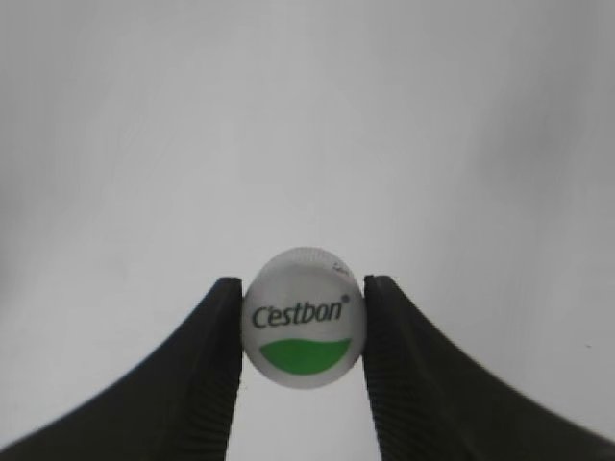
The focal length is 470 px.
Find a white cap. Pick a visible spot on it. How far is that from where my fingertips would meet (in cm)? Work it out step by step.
Where the fingertips would meet: pixel (305, 311), depth ≈ 12.1 cm
White cap: pixel (304, 322), depth ≈ 10.7 cm
Ahead = object depth - fingertip depth = 10.7 - 12.1 = -1.4 cm
Right of the fingertips ≈ 0.0 cm
Down from the fingertips ≈ -0.1 cm
Total distance = √(ahead² + right² + down²) = √((-1.4)² + 0.0² + (-0.1)²) = 1.4 cm
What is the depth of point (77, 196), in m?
0.24
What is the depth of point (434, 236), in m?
0.23
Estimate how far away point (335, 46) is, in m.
0.22
